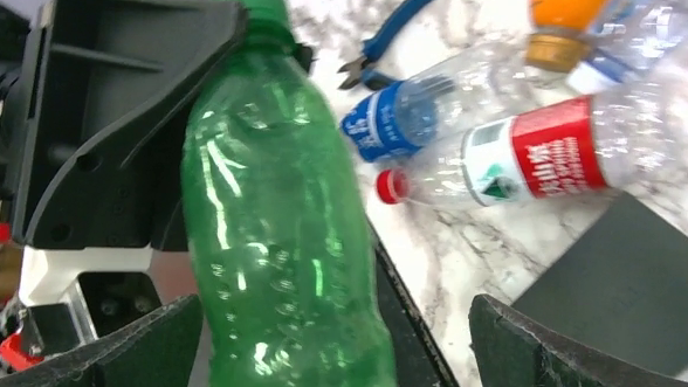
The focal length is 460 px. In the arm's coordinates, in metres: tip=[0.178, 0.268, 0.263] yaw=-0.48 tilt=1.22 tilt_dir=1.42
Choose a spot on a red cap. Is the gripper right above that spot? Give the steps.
Red cap: at (391, 184)
Going straight down, the gripper lands at: (334, 303)
Offset right in the image ≈ -0.134 m (as if seen from straight overhead; perspective puts the point's pixel right of the landing spot)
Offset up in the image ≈ 0.130 m
Image right, in the arm's axes = (cos(yaw), sin(yaw)) = (cos(-0.48), sin(-0.48)) = (0.887, -0.462)
Image up, in the arm's axes = (-sin(yaw), cos(yaw)) = (0.462, 0.887)
Move = offset right × image right + offset up × image up = -0.134 × (0.887, -0.462) + 0.130 × (0.462, 0.887) = (-0.059, 0.177) m
Target = tip + move = (0.178, 0.268) + (-0.059, 0.177) = (0.119, 0.445) m
Distance to move = √((-0.059)² + 0.177²) = 0.187 m
Lined up (within 0.02 m)? 0.187 ≥ 0.02, so no
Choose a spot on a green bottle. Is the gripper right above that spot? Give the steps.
Green bottle: at (303, 377)
Going straight down, the gripper lands at: (334, 303)
Offset right in the image ≈ 0.011 m (as if seen from straight overhead; perspective puts the point's pixel left of the landing spot)
Offset up in the image ≈ -0.021 m
Image right, in the arm's axes = (cos(yaw), sin(yaw)) = (cos(-0.48), sin(-0.48)) = (0.887, -0.462)
Image up, in the arm's axes = (-sin(yaw), cos(yaw)) = (0.462, 0.887)
Move = offset right × image right + offset up × image up = 0.011 × (0.887, -0.462) + (-0.021) × (0.462, 0.887) = (0.000, -0.024) m
Target = tip + move = (0.178, 0.268) + (0.000, -0.024) = (0.178, 0.244) m
Distance to move = √(0.000² + (-0.024)²) = 0.024 m
Lined up (within 0.02 m)? 0.024 ≥ 0.02, so no
